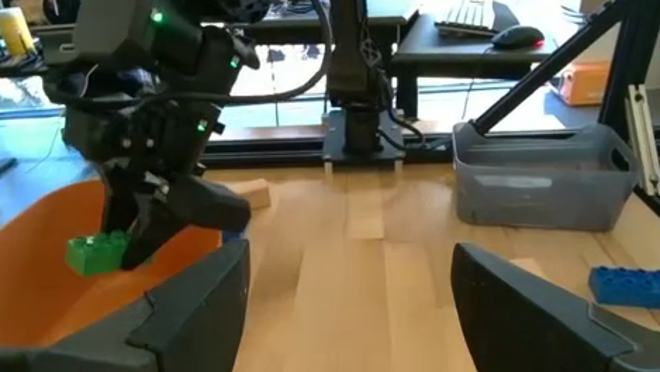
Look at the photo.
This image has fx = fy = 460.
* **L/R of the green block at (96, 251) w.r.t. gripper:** Left
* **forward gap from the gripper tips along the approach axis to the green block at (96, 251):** 23.2 cm
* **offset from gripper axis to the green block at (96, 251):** 18.7 cm left, then 12.4 cm down
